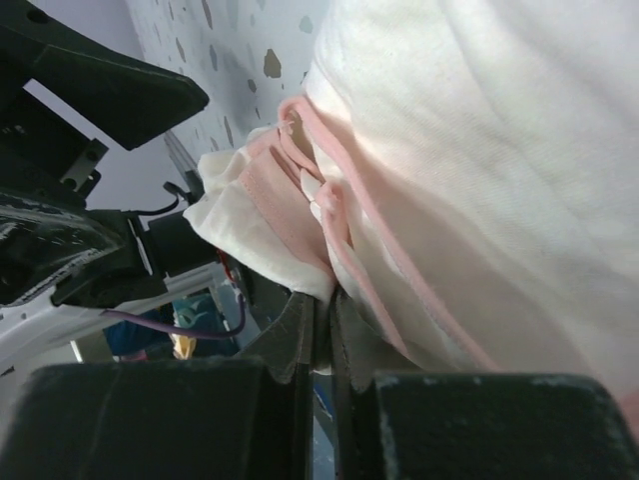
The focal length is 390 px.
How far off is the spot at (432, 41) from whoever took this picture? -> Approx. 3.0 in.
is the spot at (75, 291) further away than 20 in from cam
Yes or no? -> No.
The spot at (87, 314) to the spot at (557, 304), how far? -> Approx. 16.0 in.
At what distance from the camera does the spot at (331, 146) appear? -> Approx. 4.3 in.
